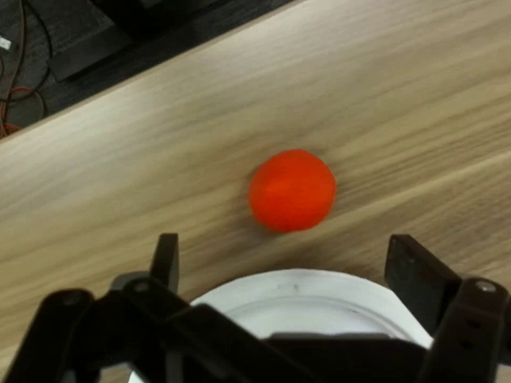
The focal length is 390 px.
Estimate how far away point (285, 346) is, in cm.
9.3
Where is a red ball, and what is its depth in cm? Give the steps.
Pixel: (292, 190)
Edge pixels: (261, 223), (322, 161)
Size in the image = sqrt((322 - 261)**2 + (223 - 161)**2) = 87 px
True size ~ 4.5 cm
Distance from the camera = focal length * true size / size in the image = 390 * 4.5 / 87 = 20.2 cm
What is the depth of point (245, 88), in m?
0.222
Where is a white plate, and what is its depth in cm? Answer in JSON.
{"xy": [285, 301], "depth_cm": 24.5}
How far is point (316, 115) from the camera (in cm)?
22.5
